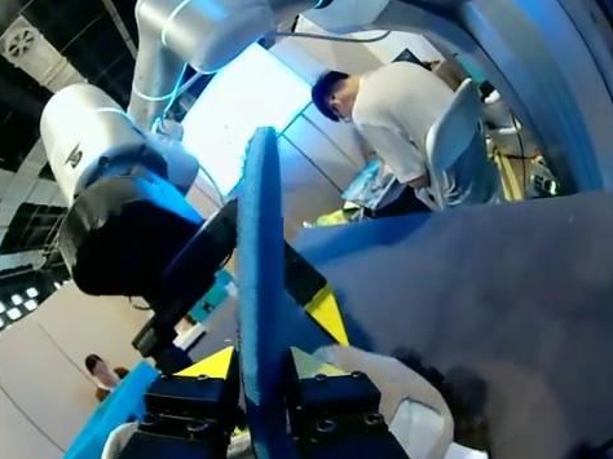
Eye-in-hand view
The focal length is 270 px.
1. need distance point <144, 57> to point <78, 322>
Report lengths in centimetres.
about 257.1 cm
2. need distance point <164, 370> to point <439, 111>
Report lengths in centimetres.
about 89.2 cm
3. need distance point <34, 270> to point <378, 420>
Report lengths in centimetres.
about 723.3 cm
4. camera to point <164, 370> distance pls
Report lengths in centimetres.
about 15.3 cm
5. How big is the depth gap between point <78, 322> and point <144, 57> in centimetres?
about 142.6 cm
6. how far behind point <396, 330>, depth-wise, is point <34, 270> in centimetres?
about 356.5 cm
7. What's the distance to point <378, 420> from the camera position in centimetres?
about 6.5 cm
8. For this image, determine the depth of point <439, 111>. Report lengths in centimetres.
about 71.9 cm
